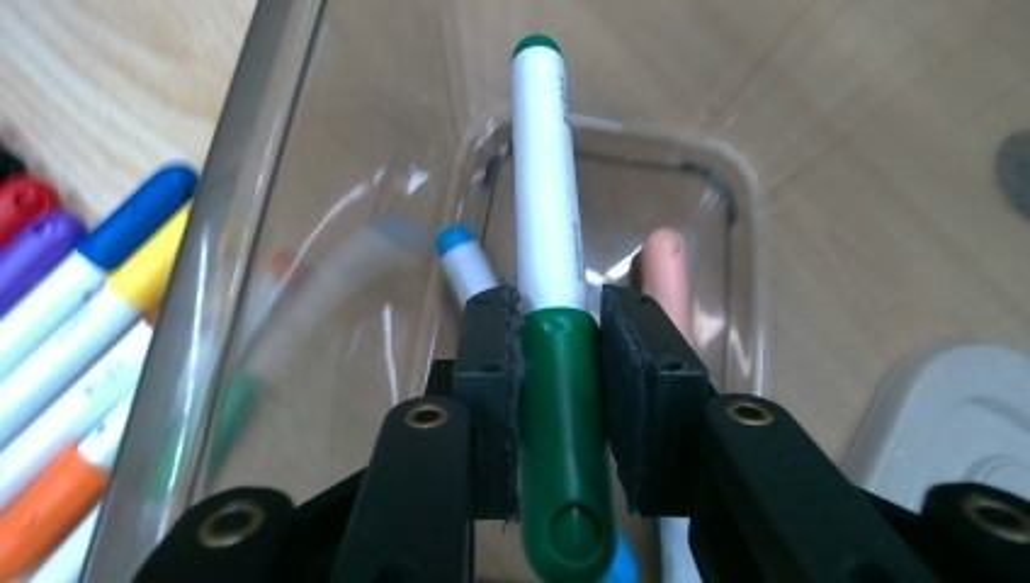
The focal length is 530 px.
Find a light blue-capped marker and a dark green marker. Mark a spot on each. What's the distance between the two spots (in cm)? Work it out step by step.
Light blue-capped marker: pixel (470, 270), depth ≈ 18.7 cm
Dark green marker: pixel (559, 402), depth ≈ 8.7 cm
Gap in the image plane ≈ 3.4 cm
Depth gap = 18.7 − 8.7 = 10.0 cm
Distance = √(gap in the image plane² + depth gap²) = √(3.4² + 10.0²) = 10.6 cm
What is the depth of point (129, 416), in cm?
6.5
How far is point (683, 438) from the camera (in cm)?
7.3
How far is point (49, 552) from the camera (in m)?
0.164
